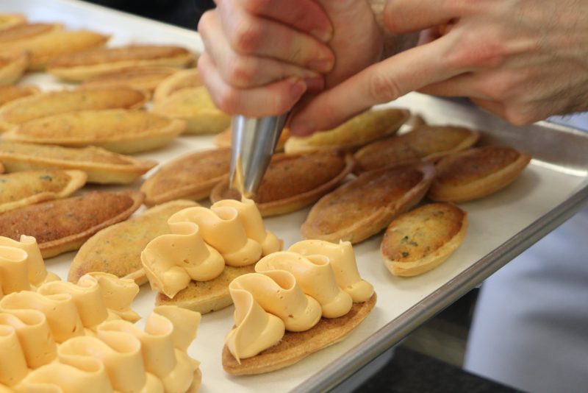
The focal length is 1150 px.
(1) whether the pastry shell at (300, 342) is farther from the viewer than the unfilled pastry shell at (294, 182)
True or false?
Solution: False
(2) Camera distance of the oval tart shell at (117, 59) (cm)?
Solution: 96.1 cm
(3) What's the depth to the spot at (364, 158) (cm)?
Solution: 78.7 cm
